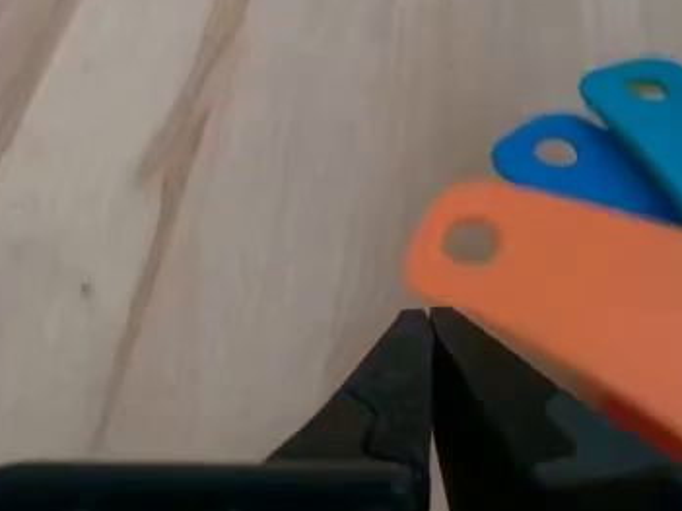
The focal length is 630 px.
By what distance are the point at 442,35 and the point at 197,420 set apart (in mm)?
144

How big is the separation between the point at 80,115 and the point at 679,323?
0.155 metres

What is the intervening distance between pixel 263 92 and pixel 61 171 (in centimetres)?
6.1

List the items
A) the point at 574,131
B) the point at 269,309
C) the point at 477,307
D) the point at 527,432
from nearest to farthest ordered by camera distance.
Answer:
the point at 527,432 → the point at 477,307 → the point at 574,131 → the point at 269,309

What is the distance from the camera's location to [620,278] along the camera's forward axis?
11.1 centimetres

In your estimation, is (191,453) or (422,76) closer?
(191,453)

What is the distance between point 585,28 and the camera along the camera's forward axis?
0.220 m

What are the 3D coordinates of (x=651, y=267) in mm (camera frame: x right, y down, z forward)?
(56, 2, 111)

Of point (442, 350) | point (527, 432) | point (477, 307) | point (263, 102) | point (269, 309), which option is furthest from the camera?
point (263, 102)

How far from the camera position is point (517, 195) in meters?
0.121

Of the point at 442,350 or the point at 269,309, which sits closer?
the point at 442,350

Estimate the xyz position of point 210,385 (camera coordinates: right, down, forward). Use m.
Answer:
(-0.031, 0.031, 0.152)

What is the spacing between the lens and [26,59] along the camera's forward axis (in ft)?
0.586

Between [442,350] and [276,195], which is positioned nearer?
[442,350]

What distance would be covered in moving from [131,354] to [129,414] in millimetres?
14

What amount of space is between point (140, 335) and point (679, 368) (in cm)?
11.6

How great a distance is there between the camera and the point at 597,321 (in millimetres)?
108

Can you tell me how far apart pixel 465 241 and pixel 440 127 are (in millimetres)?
75

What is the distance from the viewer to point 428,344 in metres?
0.088

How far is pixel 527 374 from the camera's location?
3.07 inches

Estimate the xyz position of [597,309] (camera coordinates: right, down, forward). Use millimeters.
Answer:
(45, 9, 109)

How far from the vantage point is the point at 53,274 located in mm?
156

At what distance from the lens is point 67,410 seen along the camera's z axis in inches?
5.71
